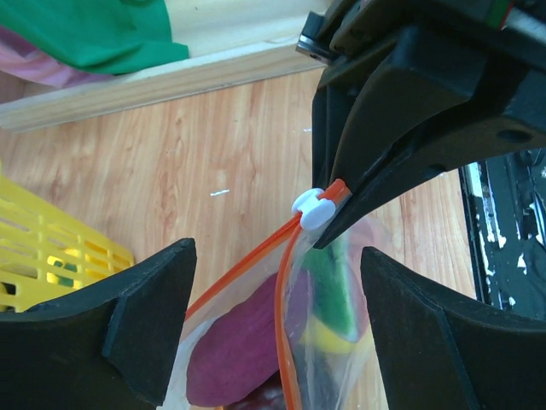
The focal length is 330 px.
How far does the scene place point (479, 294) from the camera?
0.347 metres

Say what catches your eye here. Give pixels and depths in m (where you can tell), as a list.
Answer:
- slider (314, 207): 0.127 m
- red-orange zipper (247, 261)
- yellow fruit (331, 339)

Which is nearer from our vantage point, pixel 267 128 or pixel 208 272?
pixel 208 272

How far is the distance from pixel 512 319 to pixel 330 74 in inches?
4.44

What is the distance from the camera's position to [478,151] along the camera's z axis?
10.2 centimetres

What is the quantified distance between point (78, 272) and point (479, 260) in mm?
406

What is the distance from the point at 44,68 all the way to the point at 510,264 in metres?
0.614

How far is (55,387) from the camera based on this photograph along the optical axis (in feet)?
0.203

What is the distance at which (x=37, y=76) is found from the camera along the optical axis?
17.18 inches

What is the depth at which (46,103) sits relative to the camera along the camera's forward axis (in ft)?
1.596

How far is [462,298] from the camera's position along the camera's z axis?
8.9 centimetres

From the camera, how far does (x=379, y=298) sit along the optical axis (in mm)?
119

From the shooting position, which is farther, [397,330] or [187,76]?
[187,76]

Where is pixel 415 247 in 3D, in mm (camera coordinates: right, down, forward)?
(155, 44, 373)

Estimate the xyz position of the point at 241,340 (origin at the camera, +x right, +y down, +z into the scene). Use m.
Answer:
(-0.022, 0.079, 0.198)

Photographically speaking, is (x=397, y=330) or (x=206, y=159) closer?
(x=397, y=330)

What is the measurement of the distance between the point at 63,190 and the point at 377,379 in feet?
1.614

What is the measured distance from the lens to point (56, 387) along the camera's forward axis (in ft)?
0.203
